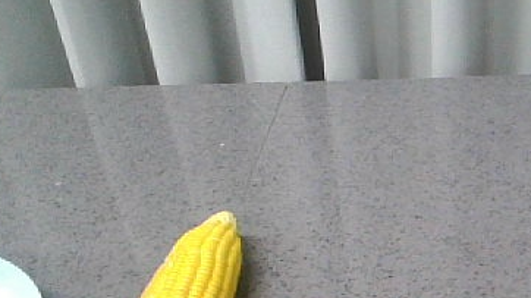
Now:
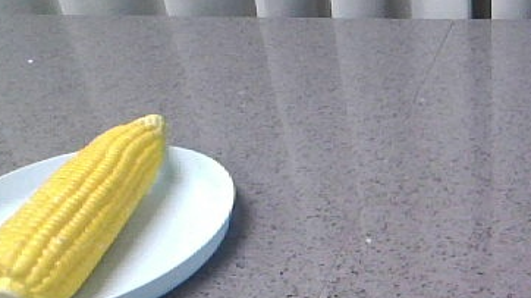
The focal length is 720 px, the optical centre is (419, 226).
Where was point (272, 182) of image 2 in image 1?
[94, 293]
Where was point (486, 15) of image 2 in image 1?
[319, 77]
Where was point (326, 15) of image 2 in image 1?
[152, 82]
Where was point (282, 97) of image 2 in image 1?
[104, 186]
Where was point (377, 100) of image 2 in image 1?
[210, 182]
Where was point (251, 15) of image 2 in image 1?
[68, 86]
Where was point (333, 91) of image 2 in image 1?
[162, 175]
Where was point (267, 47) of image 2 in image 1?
[87, 124]
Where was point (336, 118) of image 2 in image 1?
[165, 207]
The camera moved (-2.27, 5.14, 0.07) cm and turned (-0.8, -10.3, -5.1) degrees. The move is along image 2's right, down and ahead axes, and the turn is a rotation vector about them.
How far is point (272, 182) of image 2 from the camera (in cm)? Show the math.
Match in image 1: (94, 293)
Lens distortion: small
Corrected for the turn = (94, 293) rotated by (0.8, 10.3, 5.1) degrees = (236, 257)
Disparity in y = 257 - 182 = 75 px
Pixels from centre = 257 - 226 = 31 px
Depth = (focal length · move down - pixels from centre · move ahead) / disparity = (720 · 5.14 - 31 · 0.07) / 75 = (3700.8 - 2.17) / 75 = 3698.63 / 75 = 49.3 cm
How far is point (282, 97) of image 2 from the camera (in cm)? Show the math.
Match in image 1: (104, 186)
Lens distortion: small
Corrected for the turn = (104, 186) rotated by (0.8, 10.3, 5.1) degrees = (253, 158)
Disparity in y = 158 - 97 = 61 px
Pixels from centre = 158 - 226 = -68 px
Depth = (focal length · move down - pixels from centre · move ahead) / disparity = (720 · 5.14 - (-68) · 0.07) / 61 = (3700.8 - (-4.76)) / 61 = 3705.56 / 61 = 60.7 cm
